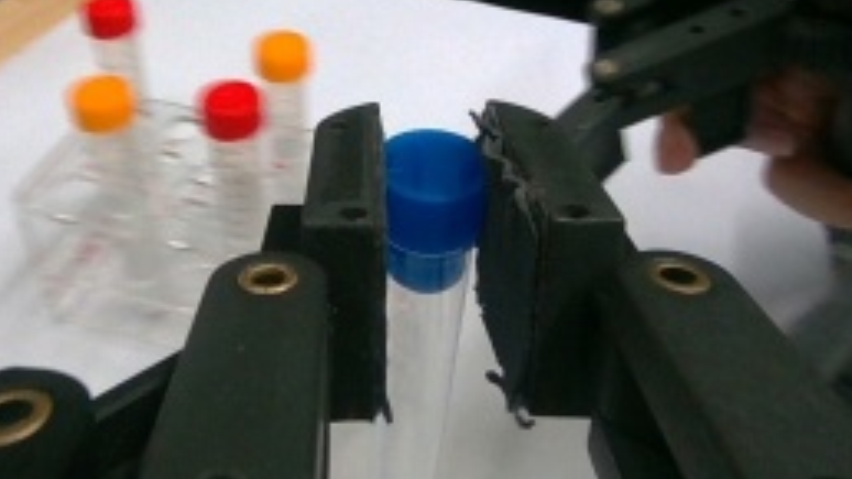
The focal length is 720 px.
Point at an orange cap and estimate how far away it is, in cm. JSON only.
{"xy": [104, 94], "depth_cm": 24.0}
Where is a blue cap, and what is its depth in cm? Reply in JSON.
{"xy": [434, 156], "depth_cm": 8.9}
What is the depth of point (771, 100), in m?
0.197
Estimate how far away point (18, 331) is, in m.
0.308
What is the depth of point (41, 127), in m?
0.419
